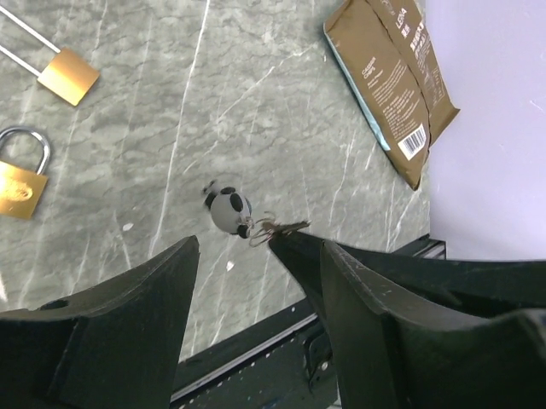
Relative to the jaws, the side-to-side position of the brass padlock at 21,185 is 154 mm left.
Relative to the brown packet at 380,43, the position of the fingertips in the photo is lower.
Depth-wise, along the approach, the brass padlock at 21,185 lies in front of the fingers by 60 mm.
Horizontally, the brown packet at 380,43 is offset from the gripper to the right.
